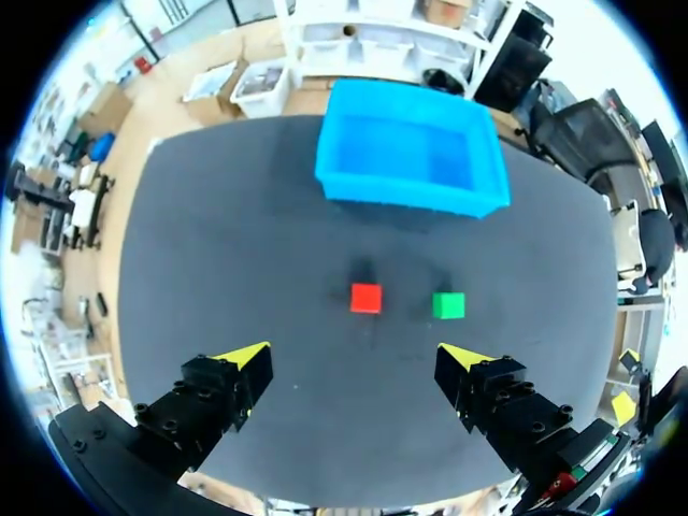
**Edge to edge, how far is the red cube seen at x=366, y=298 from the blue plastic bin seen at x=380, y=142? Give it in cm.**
10 centimeters

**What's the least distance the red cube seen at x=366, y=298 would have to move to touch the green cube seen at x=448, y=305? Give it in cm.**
7 centimeters

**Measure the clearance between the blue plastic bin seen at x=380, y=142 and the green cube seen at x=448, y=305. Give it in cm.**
10 centimeters

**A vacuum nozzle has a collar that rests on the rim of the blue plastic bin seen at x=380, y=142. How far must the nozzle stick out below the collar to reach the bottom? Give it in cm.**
7 centimeters

